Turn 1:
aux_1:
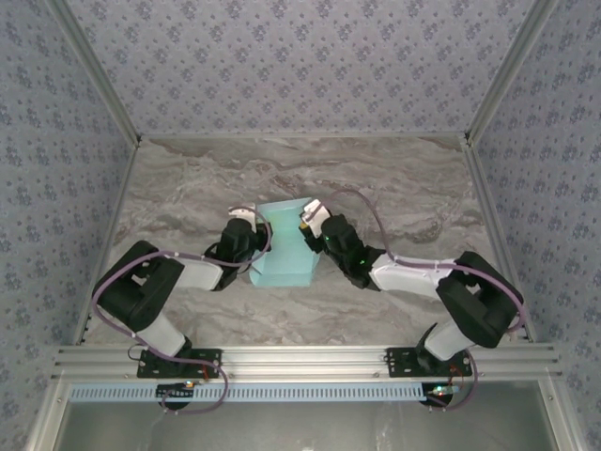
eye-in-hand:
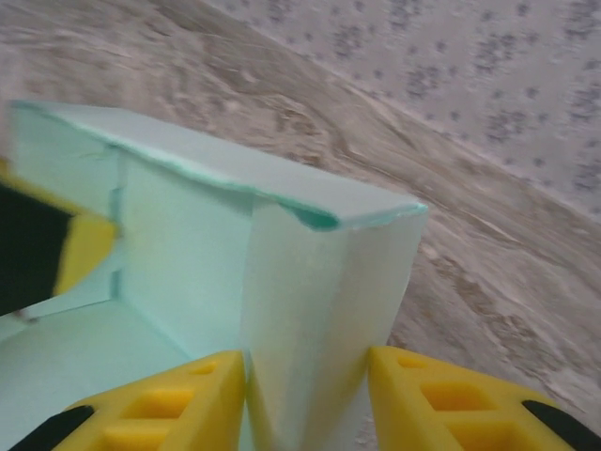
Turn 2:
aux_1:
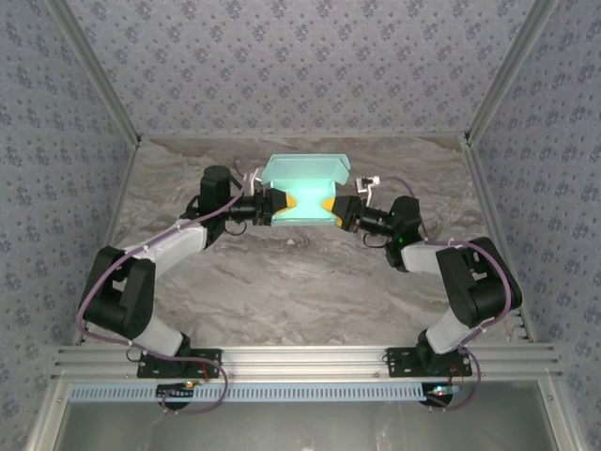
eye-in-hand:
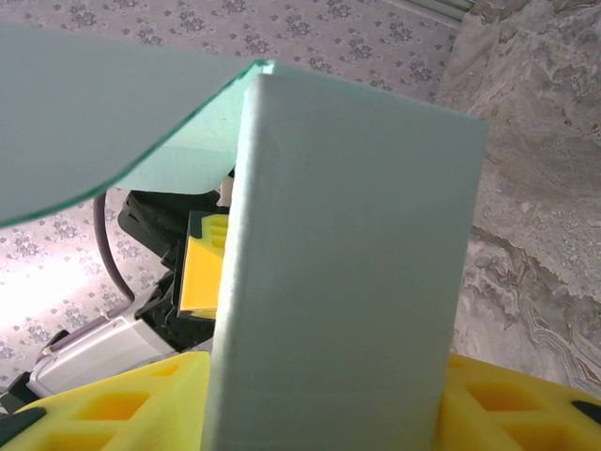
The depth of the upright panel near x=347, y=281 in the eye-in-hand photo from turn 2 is 5.9 cm.
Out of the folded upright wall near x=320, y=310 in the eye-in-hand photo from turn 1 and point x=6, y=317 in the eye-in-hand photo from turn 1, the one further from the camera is point x=6, y=317 in the eye-in-hand photo from turn 1.
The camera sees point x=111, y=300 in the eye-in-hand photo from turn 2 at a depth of 64.0 cm.
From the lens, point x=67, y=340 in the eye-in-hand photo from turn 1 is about 15.9 cm away.
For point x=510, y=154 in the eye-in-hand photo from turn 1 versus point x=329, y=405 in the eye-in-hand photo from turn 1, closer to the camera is point x=329, y=405 in the eye-in-hand photo from turn 1.
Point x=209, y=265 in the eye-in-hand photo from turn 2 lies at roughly 16.4 cm from the camera.
